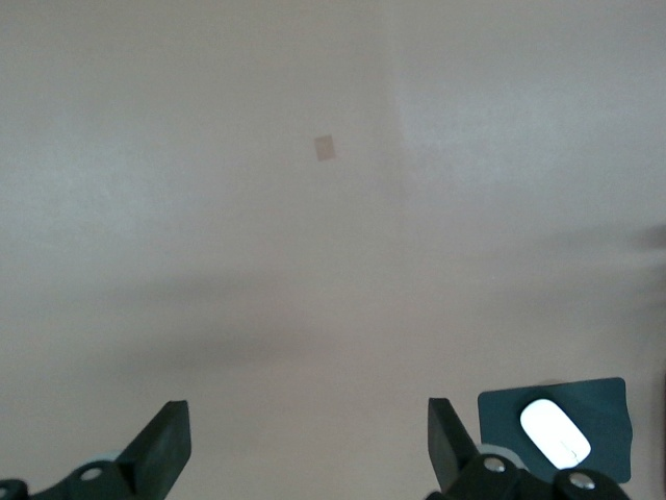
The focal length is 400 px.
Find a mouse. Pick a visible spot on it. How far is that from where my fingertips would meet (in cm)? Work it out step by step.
Where the fingertips would meet: at (310, 407), depth ≈ 16.4 cm
Mouse: at (546, 424), depth ≈ 54.7 cm
Forward = object depth - fingertip depth = 54.7 - 16.4 = 38.3 cm
Right of the fingertips ≈ 29.8 cm
Down from the fingertips ≈ 17.0 cm
Distance = sqrt(forward^2 + right^2 + down^2) = sqrt(38.3^2 + 29.8^2 + 17.0^2) = 51.4 cm
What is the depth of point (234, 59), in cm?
50.7
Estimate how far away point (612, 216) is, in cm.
52.8
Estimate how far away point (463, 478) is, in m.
0.100
